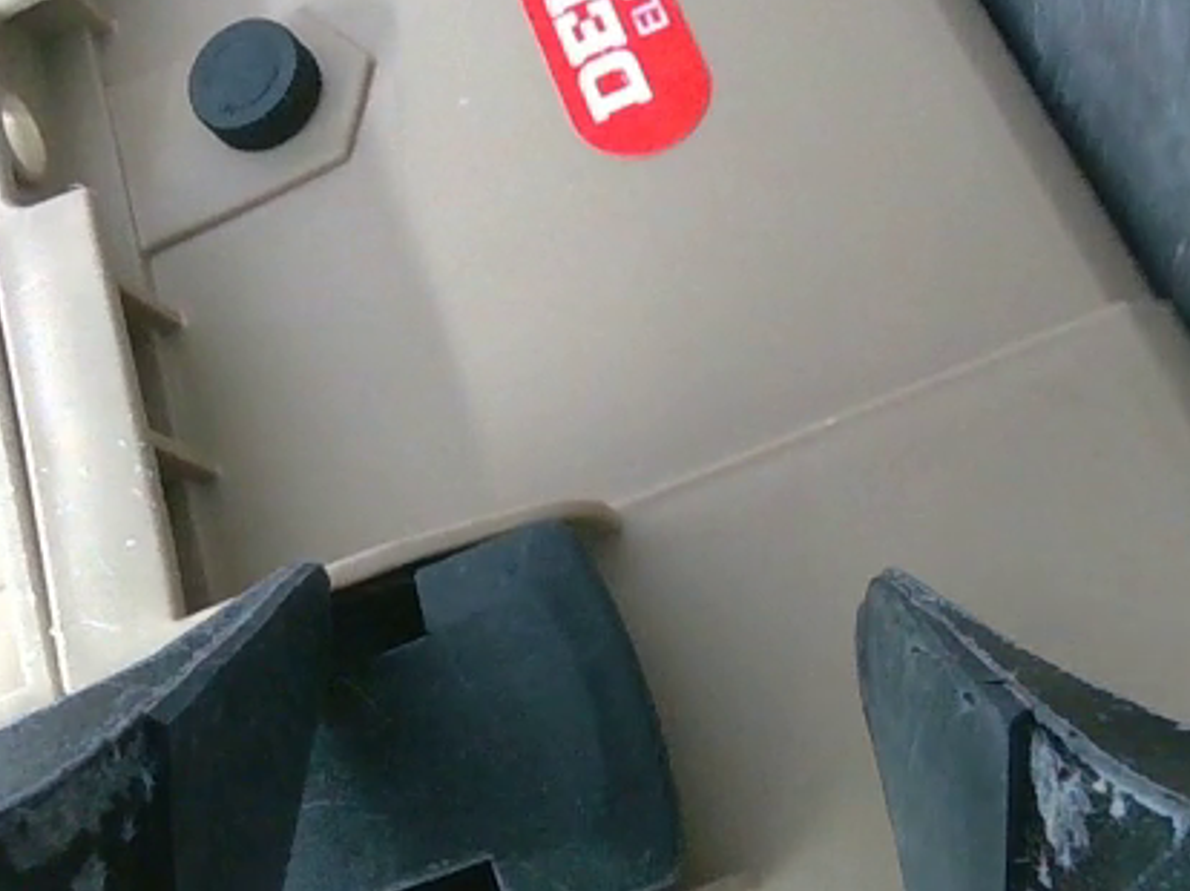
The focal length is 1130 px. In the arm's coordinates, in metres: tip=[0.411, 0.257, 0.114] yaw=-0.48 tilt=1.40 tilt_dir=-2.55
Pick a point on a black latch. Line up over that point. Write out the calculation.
Black latch: pixel (467, 763)
Where the gripper would land: (588, 596)
Gap right in the picture ≈ 0.011 m (measured parallel to the ground, though from here the point appears left of the landing spot)
Gap up in the picture ≈ 0.011 m (measured parallel to the ground, though from here the point appears below the landing spot)
Picture right, in the arm's axes = (cos(yaw), sin(yaw)) = (cos(-0.48), sin(-0.48)) = (0.887, -0.462)
Picture up, in the arm's axes = (-sin(yaw), cos(yaw)) = (0.462, 0.887)
Move = gap right * picture right + gap up * picture up = 0.011 * (0.887, -0.462) + 0.011 * (0.462, 0.887) = (0.015, 0.005) m
Target = tip + move = (0.411, 0.257) + (0.015, 0.005) = (0.426, 0.262) m
Distance to move = sqrt(0.015^2 + 0.005^2) = 0.016 m
Lined up before the move (within 0.02 m)? 0.016 < 0.02, so yes
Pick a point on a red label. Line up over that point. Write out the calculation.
Red label: pixel (596, 24)
Where the gripper would land: (588, 596)
Gap right in the picture ≈ -0.067 m
Gap up in the picture ≈ -0.099 m (measured parallel to the ground, though from here the point appears above the landing spot)
Picture right, in the arm's axes = (cos(yaw), sin(yaw)) = (cos(-0.48), sin(-0.48)) = (0.887, -0.462)
Picture up, in the arm's axes = (-sin(yaw), cos(yaw)) = (0.462, 0.887)
Move = gap right * picture right + gap up * picture up = -0.067 * (0.887, -0.462) + (-0.099) * (0.462, 0.887) = (-0.105, -0.057) m
Target = tip + move = (0.411, 0.257) + (-0.105, -0.057) = (0.306, 0.200) m
Distance to move = sqrt((-0.105)^2 + (-0.057)^2) = 0.119 m
Lined up before the move (within 0.02 m)? 0.119 >= 0.02, so no
